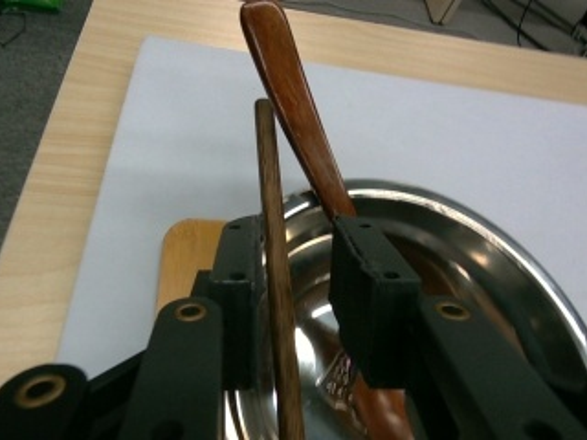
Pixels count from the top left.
**Question:** depth from camera for the spot at pixel (347, 83)
**Answer:** Roughly 259 millimeters from the viewpoint.

**Question:** I'd like the distance from the camera to the spot at pixel (81, 149).
**Answer:** It's roughly 213 millimeters from the lens.

**Question:** Which of the spot at pixel (246, 99) and the spot at pixel (323, 156) is at the front, depth-wise?
**Answer:** The spot at pixel (323, 156) is closest.

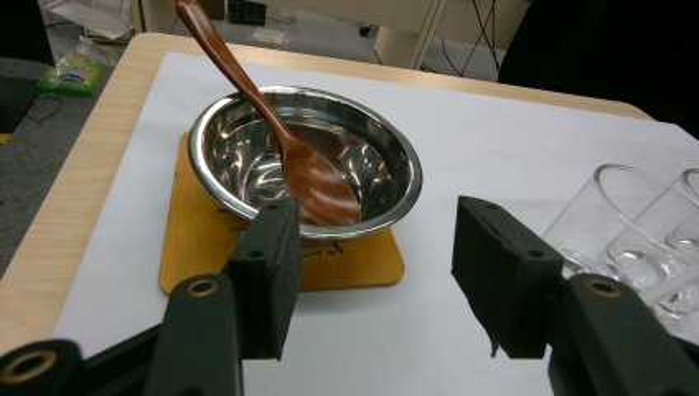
**Question:** depth from camera for the spot at pixel (571, 352)
**Answer:** Roughly 64 millimeters from the viewpoint.

**Question:** I'd like the distance from the camera to the spot at pixel (20, 332).
**Answer:** It's roughly 173 millimeters from the lens.

**Question:** Which of the spot at pixel (37, 99) and the spot at pixel (498, 152) is at the front, depth-wise?
**Answer:** The spot at pixel (498, 152) is closest.

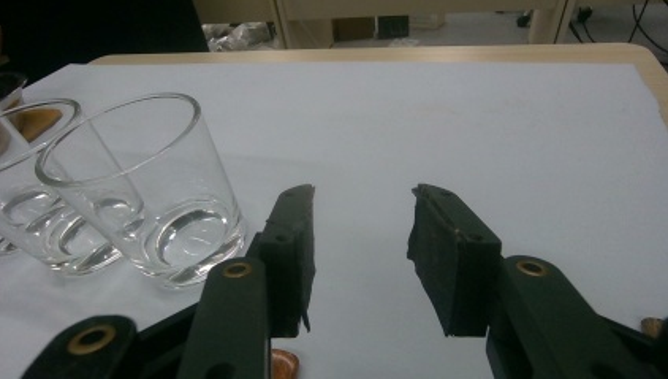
**Question:** depth from camera for the spot at pixel (337, 135)
**Answer:** Roughly 279 millimeters from the viewpoint.

**Question:** I'd like the distance from the camera to the spot at pixel (561, 32).
**Answer:** It's roughly 1347 millimeters from the lens.

**Question:** Which of the spot at pixel (185, 99) and the spot at pixel (542, 314) is at the front, depth-wise?
**Answer:** The spot at pixel (542, 314) is closest.

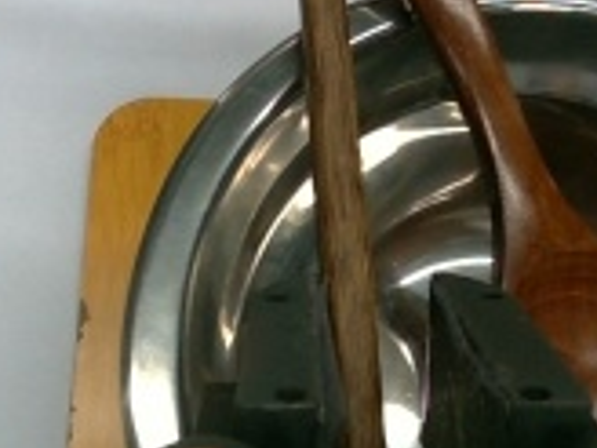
**Question:** depth from camera for the spot at pixel (314, 23)
**Answer:** Roughly 98 millimeters from the viewpoint.

**Question:** I'd like the distance from the camera to the spot at pixel (249, 438).
**Answer:** It's roughly 73 millimeters from the lens.

**Question:** Which of the spot at pixel (354, 325) and the spot at pixel (504, 5) is at the front, depth-wise?
**Answer:** The spot at pixel (354, 325) is closest.

